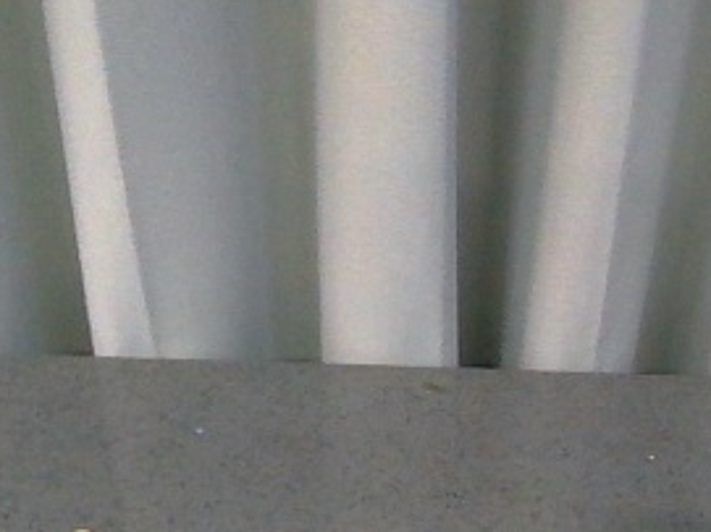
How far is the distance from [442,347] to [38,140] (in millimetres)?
277

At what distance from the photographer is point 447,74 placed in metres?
0.590

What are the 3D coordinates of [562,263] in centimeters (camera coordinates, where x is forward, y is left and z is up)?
(63.1, -12.5, 0.1)

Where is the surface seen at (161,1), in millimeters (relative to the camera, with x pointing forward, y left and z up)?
(589, 102, 138)

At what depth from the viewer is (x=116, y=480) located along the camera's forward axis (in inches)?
21.63

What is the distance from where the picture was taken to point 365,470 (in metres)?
0.557

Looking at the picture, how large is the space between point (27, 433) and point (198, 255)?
5.80 inches

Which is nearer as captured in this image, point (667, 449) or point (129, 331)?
point (667, 449)

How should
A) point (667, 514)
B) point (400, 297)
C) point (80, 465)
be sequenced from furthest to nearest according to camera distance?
point (400, 297) > point (80, 465) > point (667, 514)

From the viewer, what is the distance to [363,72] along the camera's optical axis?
592mm

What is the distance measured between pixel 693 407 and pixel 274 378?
0.261 meters

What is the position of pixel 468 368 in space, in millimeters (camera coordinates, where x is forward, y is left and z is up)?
(672, -73, -66)

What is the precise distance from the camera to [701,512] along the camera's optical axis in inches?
20.50

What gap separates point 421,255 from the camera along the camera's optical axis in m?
0.634

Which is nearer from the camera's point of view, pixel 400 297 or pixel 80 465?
pixel 80 465

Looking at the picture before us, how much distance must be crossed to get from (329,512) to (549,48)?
0.920ft

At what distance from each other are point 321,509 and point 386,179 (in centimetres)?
19.7

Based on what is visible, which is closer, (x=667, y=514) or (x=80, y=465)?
(x=667, y=514)

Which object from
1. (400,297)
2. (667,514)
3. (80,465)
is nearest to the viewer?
(667,514)

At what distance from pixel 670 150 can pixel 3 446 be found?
41.3 cm

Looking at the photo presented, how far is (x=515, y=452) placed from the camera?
1.887ft

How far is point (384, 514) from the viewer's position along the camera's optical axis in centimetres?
52.0

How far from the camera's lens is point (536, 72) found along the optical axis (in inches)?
23.79
